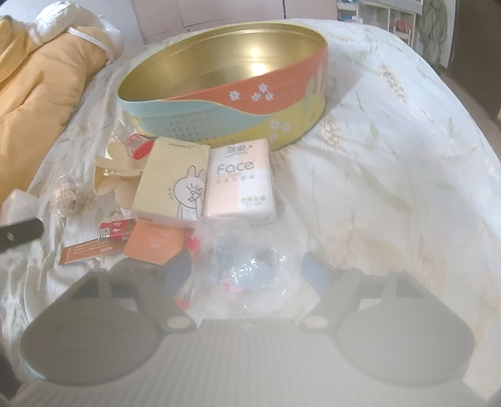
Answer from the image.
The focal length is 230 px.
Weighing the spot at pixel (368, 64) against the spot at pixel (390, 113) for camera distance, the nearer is the spot at pixel (390, 113).
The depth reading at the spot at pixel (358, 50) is 333 millimeters.
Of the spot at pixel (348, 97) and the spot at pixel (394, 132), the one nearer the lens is the spot at pixel (394, 132).
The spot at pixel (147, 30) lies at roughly 1482 millimeters from the camera.
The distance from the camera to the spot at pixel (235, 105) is 180 millimeters.
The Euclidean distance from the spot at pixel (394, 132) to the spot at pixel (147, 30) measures 2142 millimeters.
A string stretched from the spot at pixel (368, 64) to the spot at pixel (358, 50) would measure 66 millimeters.
